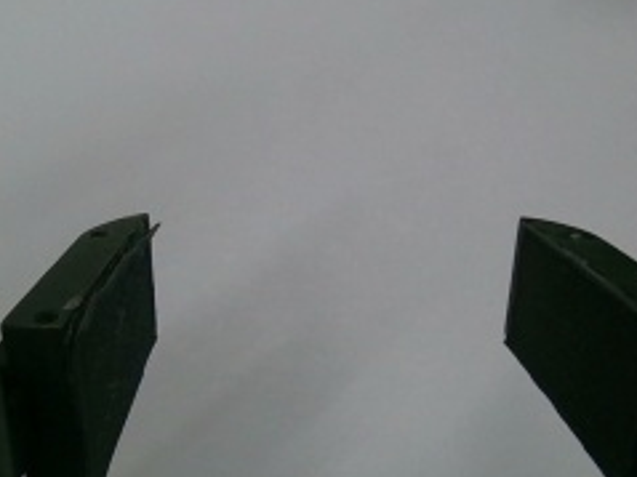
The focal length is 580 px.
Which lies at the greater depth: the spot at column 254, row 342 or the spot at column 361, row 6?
the spot at column 361, row 6
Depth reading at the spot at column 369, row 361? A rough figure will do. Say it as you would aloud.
seventeen centimetres
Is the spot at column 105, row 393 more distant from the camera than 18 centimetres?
nope
